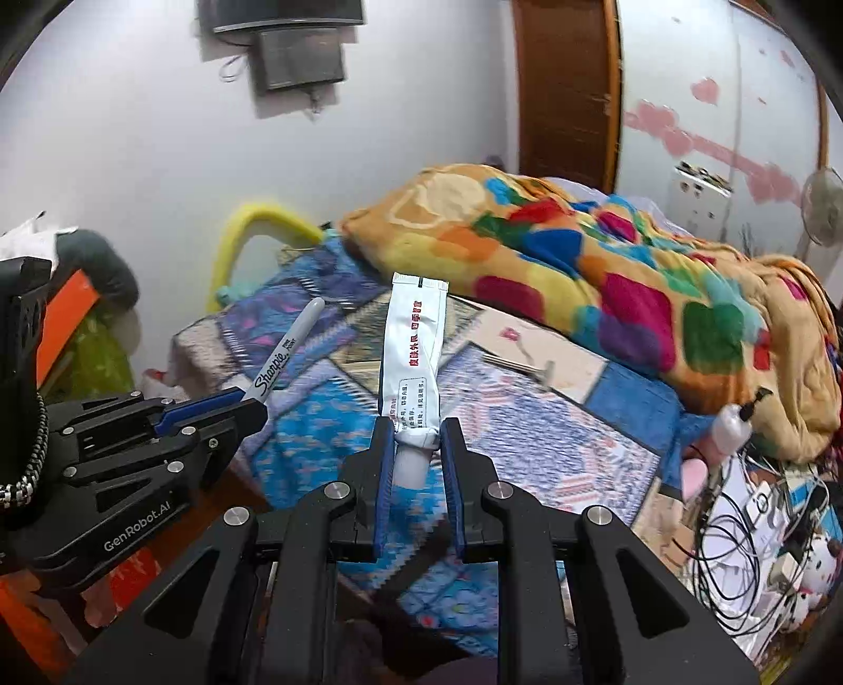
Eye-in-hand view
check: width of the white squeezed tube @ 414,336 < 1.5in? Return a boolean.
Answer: True
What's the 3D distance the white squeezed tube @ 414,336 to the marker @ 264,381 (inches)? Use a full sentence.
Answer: The distance of the white squeezed tube @ 414,336 from the marker @ 264,381 is about 3.6in.
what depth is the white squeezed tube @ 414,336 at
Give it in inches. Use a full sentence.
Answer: The scene depth at the white squeezed tube @ 414,336 is 5.8in.
